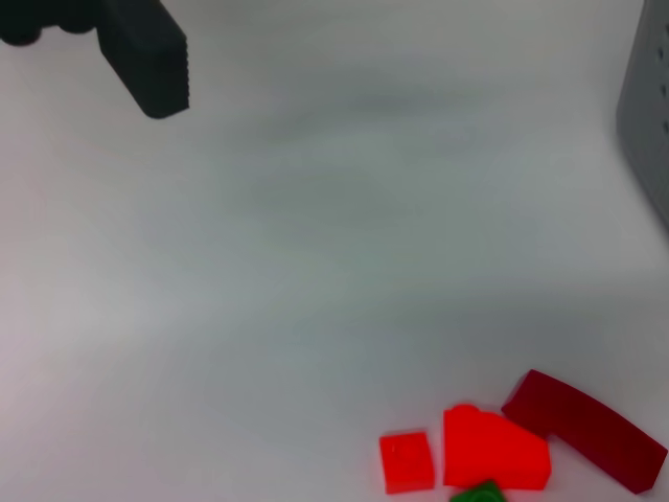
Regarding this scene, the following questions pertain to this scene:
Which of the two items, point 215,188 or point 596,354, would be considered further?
point 215,188

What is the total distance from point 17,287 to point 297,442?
0.148 metres

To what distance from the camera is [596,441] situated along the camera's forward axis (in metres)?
0.206

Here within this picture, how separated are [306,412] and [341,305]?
0.048m

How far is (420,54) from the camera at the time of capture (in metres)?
0.369

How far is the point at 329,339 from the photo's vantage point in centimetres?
24.7

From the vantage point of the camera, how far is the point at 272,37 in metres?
0.394

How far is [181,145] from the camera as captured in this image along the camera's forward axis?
1.090ft

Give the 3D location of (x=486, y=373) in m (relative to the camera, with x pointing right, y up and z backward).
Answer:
(0.053, -0.044, -0.233)

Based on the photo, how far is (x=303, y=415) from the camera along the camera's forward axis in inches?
8.95

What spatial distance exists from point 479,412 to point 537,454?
0.072 ft

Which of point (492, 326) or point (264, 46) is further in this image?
point (264, 46)

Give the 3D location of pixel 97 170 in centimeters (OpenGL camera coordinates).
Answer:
(-12.4, 4.3, -32.5)

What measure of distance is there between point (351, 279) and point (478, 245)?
57 mm

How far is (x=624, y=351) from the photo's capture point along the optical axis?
234 mm

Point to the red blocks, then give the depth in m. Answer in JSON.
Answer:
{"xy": [496, 450], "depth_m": 0.201}

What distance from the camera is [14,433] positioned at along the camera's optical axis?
0.233 meters

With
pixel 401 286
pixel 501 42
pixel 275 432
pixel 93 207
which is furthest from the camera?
pixel 501 42
